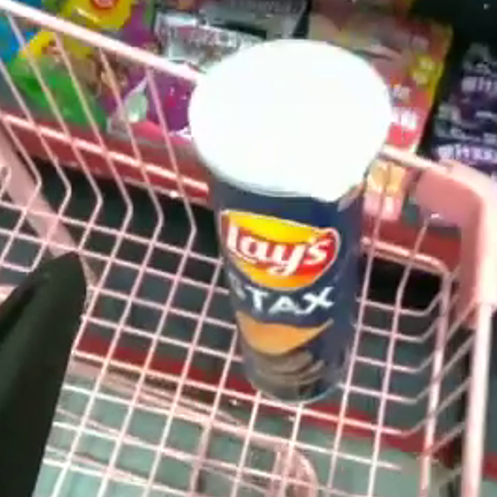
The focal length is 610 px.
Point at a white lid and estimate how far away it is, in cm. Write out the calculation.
Position in the image: (291, 117)
Opposite edges: (190, 102), (387, 130)
Span in the image = √((387 − 190)² + (130 − 102)²) = 199 px
Actual span ≈ 7.0 cm
Distance = focal length × actual span / span in the image = 610 × 7.0 / 199 = 21.5 cm
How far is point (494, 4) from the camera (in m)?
0.658
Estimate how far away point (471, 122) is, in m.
0.614
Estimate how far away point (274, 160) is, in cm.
20.6
